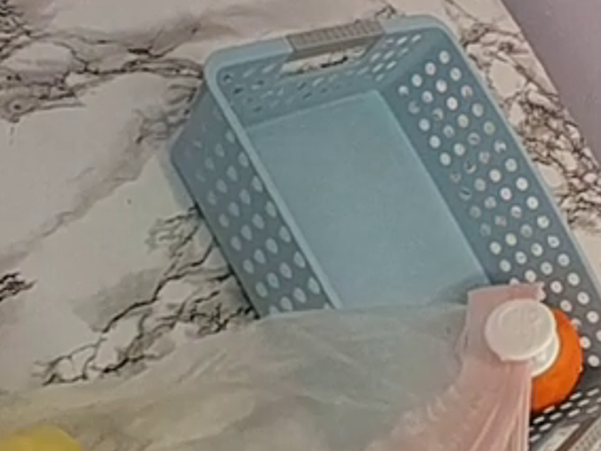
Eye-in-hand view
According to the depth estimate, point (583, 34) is 694 millimeters from the camera.
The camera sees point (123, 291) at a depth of 380 millimeters.
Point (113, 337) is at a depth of 367 millimeters.
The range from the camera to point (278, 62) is 405 millimeters.
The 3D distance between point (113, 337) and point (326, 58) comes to 211 millimeters.
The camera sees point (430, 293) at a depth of 486 millimeters.
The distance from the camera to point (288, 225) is 353 millimeters.
